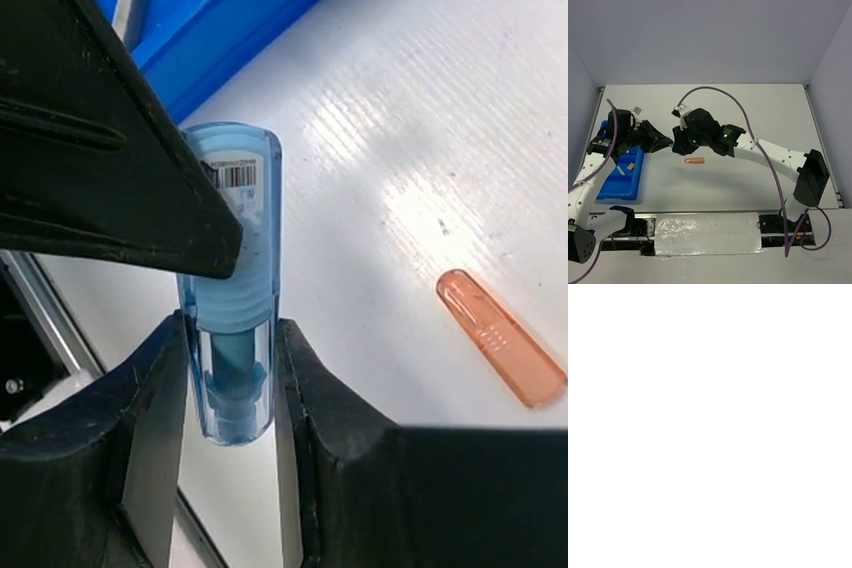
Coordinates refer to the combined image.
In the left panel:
true length of the orange stick near x=501, y=338 ... 0.09m
farther of the grey block near x=127, y=6 and the orange stick near x=501, y=338 ... the grey block
the light-blue stick near x=233, y=279 distance from lens ... 0.13m
